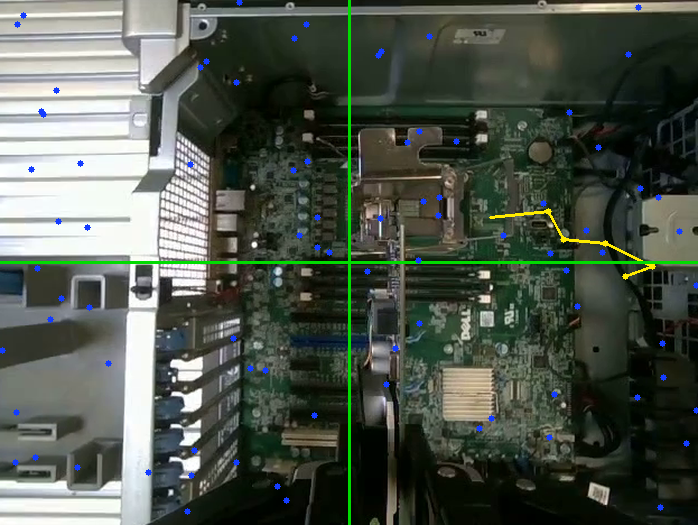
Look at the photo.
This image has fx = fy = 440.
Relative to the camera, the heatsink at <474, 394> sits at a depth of 36.5 centimeters.
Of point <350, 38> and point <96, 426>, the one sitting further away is point <96, 426>.
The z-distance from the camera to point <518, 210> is 38.3 centimeters.
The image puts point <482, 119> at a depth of 37.4 centimeters.
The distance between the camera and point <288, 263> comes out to 38.7 centimeters.
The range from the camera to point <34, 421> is 38.2 centimeters.
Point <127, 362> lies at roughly 23.7 centimeters from the camera.
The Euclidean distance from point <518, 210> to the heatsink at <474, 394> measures 16.1 centimeters.
